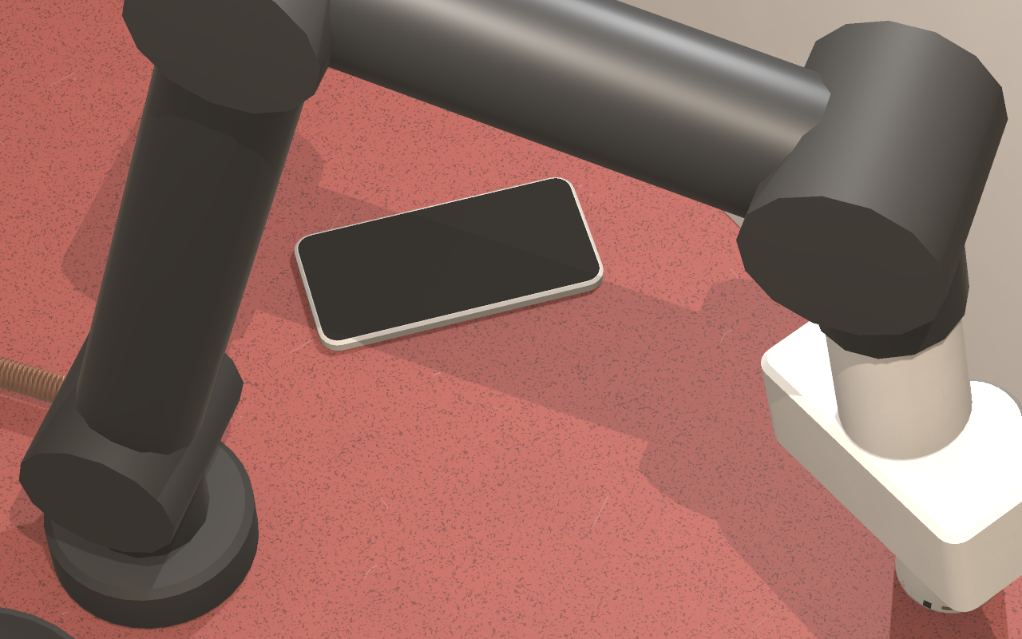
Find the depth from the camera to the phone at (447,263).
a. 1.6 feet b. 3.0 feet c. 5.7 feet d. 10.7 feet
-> c
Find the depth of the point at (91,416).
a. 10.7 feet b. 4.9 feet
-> b
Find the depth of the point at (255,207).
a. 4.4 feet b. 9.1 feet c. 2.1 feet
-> a
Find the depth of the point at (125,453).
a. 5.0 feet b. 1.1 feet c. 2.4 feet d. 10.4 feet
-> a
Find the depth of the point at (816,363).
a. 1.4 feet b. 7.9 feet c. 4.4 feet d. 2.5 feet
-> c
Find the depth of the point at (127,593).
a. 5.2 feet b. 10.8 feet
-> a
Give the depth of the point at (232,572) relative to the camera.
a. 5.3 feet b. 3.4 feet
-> a
